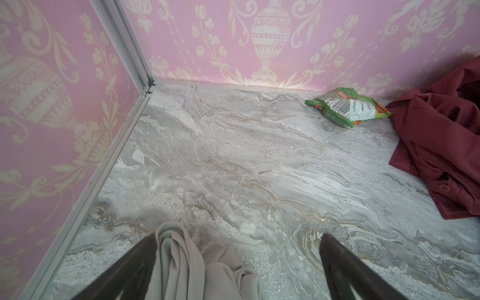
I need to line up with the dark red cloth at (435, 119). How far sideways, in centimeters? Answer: Right: 32.1 cm
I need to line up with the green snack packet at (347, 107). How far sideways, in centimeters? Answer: Right: 22.0 cm
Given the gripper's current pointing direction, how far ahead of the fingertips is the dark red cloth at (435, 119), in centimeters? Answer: 19.5 cm
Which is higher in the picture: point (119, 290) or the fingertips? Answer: The fingertips
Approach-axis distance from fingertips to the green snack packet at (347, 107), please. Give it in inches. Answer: 10.4 in
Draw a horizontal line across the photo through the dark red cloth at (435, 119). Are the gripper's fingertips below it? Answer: Yes
